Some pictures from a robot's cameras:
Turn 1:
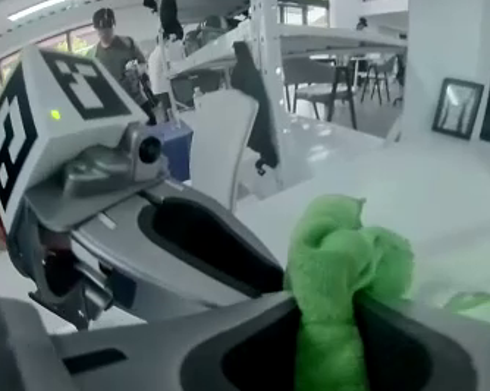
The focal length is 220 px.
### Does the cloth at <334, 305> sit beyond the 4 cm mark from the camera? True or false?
true

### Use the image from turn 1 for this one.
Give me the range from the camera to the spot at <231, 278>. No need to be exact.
about 12 cm

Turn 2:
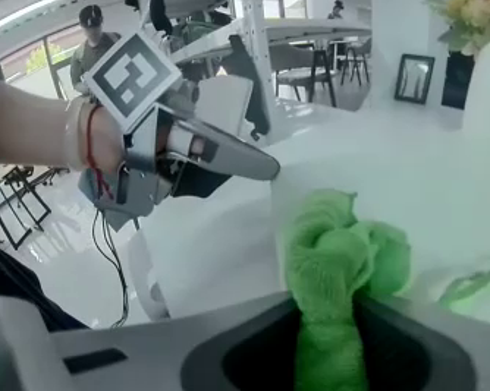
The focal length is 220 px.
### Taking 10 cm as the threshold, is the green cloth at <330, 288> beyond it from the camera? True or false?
false

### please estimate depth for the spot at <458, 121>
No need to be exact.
about 35 cm

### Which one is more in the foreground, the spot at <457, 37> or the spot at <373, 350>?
the spot at <373, 350>

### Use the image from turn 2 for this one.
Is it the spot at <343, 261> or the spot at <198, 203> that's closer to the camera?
the spot at <343, 261>

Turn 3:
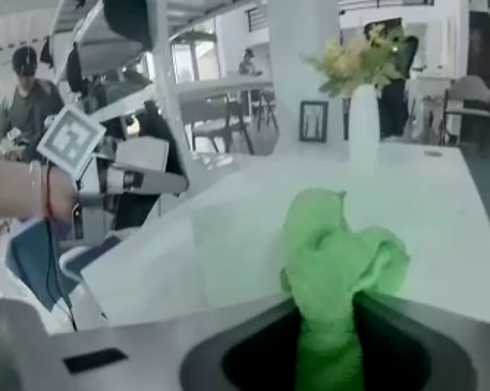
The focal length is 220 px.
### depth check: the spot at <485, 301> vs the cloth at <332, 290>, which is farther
the spot at <485, 301>

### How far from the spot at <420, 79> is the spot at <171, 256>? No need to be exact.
about 281 cm

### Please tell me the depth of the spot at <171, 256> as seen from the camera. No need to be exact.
about 37 cm

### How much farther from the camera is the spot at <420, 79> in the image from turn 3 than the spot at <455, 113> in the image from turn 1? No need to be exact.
138 cm

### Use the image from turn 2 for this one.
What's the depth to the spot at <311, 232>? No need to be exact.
about 10 cm

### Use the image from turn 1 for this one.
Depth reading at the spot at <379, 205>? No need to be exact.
about 26 cm

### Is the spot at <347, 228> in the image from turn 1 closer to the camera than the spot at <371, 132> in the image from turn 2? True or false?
true

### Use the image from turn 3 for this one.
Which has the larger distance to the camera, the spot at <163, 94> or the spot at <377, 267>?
the spot at <163, 94>

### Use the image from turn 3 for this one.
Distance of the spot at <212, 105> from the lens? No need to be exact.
about 161 cm

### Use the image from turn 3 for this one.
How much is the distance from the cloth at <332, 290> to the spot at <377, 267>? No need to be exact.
about 3 cm

